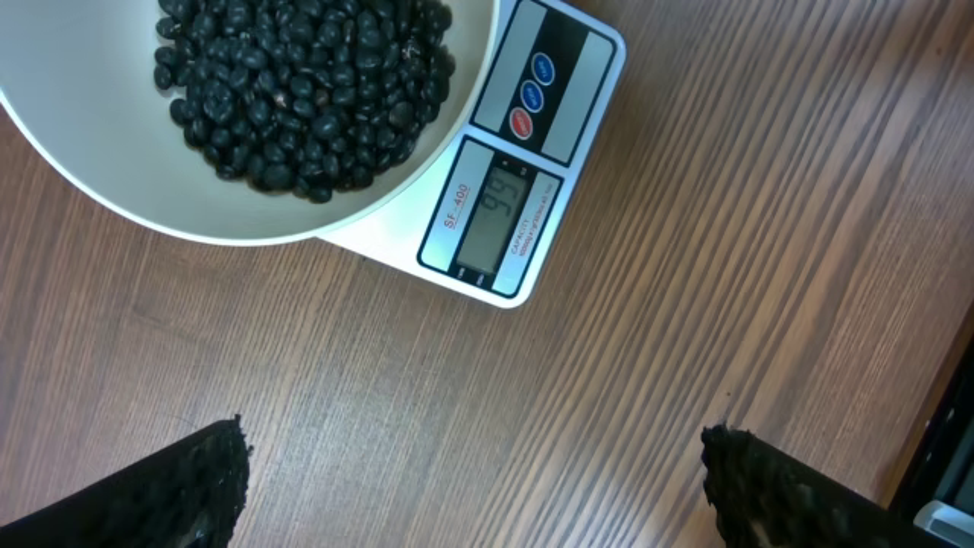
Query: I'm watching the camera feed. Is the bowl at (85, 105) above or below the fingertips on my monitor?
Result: above
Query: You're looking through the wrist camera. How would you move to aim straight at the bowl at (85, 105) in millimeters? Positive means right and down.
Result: (-148, -49)
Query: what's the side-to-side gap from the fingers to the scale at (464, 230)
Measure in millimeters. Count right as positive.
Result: -11
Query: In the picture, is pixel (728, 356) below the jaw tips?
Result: no
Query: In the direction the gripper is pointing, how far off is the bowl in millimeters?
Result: 118
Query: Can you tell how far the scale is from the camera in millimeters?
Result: 251
